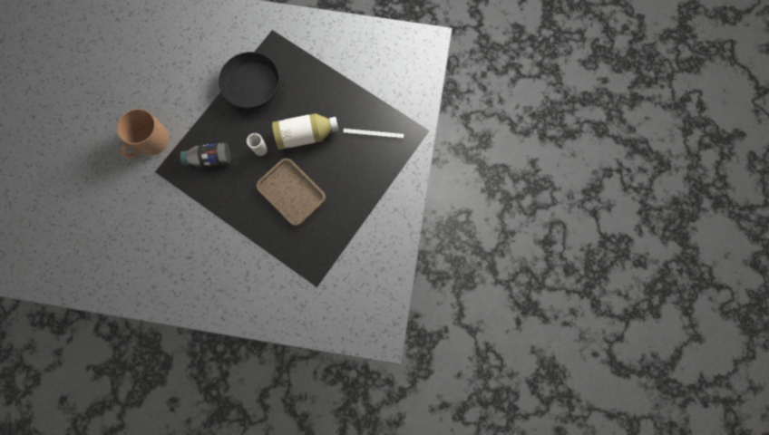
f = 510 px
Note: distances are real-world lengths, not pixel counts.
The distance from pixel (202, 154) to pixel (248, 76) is 221mm.
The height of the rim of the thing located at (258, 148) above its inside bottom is 54mm.
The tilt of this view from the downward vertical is 13°.
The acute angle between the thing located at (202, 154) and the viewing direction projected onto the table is 83°.
